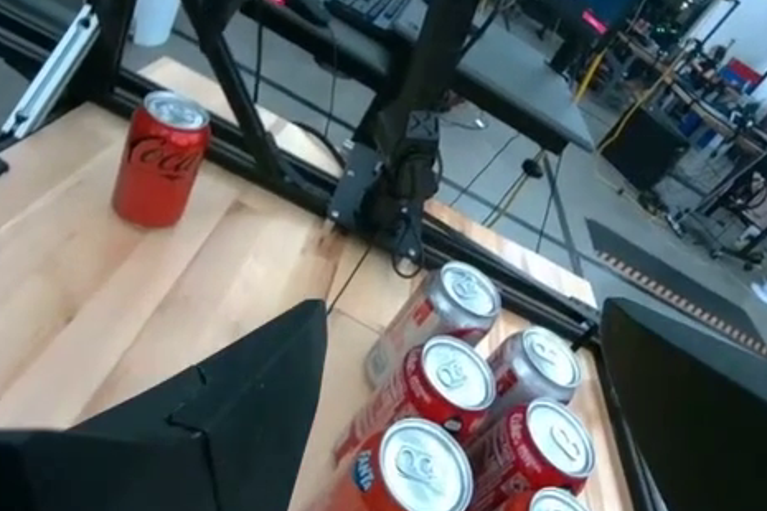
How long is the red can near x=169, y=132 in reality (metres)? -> Around 0.127 metres.
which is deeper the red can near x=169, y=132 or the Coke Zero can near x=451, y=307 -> The red can.
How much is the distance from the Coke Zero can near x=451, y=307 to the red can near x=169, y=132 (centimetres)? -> Around 28.1 centimetres.
